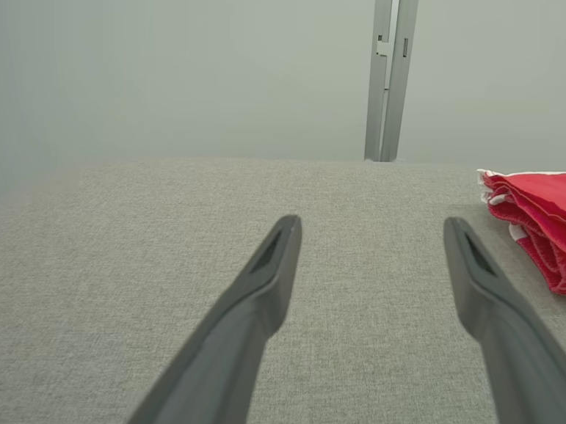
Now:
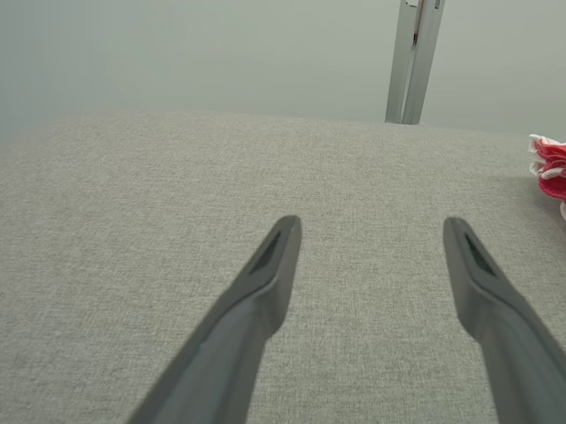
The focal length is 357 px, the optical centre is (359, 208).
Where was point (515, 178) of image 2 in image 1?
[473, 205]
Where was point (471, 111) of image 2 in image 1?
[443, 146]
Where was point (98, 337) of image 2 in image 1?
[106, 356]
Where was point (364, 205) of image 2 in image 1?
[337, 234]
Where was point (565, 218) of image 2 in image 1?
[514, 237]
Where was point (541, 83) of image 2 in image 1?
[504, 118]
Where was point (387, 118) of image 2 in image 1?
[366, 157]
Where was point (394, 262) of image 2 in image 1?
[362, 282]
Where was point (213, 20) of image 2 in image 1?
[202, 75]
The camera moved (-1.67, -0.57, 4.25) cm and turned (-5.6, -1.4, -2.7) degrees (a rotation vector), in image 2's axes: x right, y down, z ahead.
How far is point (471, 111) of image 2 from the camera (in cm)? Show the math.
In image 1: (443, 146)
Lens distortion: small
Without the rotation = (443, 146) rotated by (5.6, 1.4, 2.7) degrees = (458, 113)
Shift in x = 458 - 471 = -13 px
Pixels from centre = 458 - 359 = 99 px
Depth = (focal length * move right - pixels from centre * move ahead) / shift = (357 * (-1.67) - 99 * 4.25) / (-13) = (-596.19 - 420.75) / (-13) = -1016.94 / (-13) = 78.2 cm
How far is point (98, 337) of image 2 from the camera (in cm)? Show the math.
In image 1: (106, 356)
Lens distortion: too large to triangulate
Depth ~ 18.6 cm
